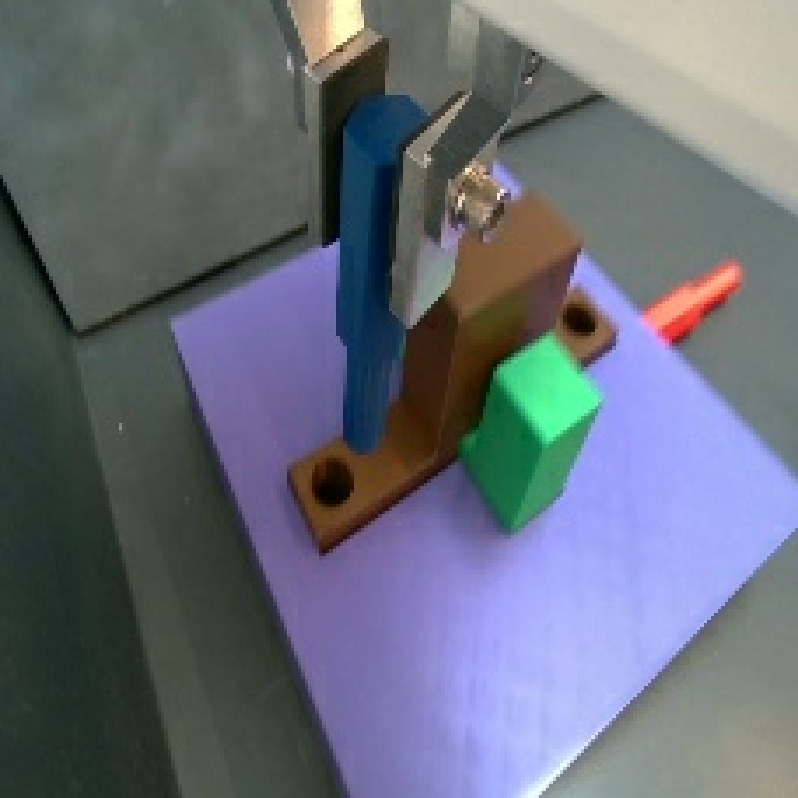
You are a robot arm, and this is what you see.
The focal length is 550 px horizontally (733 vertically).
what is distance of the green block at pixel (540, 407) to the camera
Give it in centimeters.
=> Approx. 20.5 cm
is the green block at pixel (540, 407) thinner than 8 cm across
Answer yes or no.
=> Yes
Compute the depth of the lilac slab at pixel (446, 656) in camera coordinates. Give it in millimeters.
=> Approx. 213 mm
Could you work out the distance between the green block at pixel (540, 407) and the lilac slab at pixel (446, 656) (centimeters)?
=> Approx. 8.1 cm
